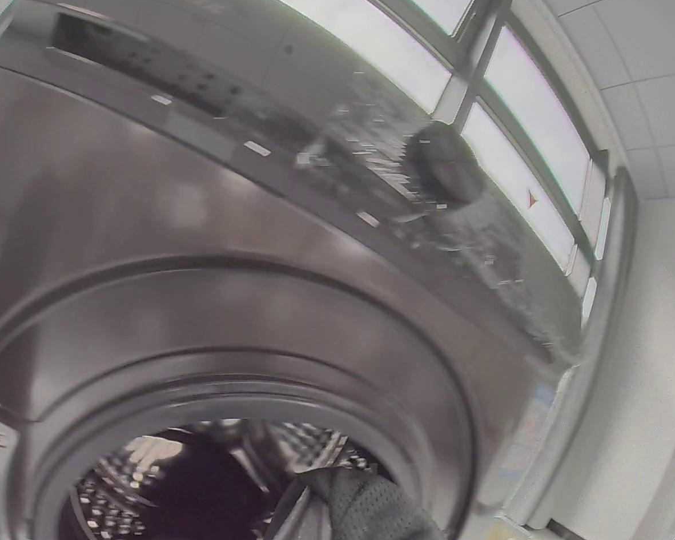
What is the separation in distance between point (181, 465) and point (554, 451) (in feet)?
6.770

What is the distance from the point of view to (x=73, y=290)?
117 mm

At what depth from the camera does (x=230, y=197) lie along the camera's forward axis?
14.5cm

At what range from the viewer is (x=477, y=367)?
0.716ft

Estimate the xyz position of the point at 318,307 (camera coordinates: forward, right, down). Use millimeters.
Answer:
(173, -11, 22)

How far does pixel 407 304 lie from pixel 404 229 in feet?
0.157

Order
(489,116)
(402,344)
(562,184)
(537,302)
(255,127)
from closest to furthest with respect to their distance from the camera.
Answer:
(255,127) → (402,344) → (537,302) → (489,116) → (562,184)

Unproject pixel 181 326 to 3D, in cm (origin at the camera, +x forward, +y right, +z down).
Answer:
(14.3, -8.2, 2.8)

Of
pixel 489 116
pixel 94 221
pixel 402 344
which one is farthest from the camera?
pixel 489 116

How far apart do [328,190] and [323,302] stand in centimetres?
6.4

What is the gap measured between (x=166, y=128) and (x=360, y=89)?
11.3 cm

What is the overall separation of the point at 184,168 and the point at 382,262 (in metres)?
0.120

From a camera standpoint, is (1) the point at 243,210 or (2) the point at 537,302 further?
(2) the point at 537,302

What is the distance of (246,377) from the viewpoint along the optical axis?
15.3cm

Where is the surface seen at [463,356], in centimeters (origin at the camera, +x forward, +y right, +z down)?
(21.1, 9.7, 6.4)

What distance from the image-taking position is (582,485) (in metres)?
1.256

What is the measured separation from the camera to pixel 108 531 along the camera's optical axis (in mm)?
241

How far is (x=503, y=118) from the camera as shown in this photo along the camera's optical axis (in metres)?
1.334

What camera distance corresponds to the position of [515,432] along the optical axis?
250 millimetres

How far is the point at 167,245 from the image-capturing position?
134 mm

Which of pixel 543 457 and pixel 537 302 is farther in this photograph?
pixel 543 457

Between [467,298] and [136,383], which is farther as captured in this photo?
[467,298]

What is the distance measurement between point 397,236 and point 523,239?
14.2cm
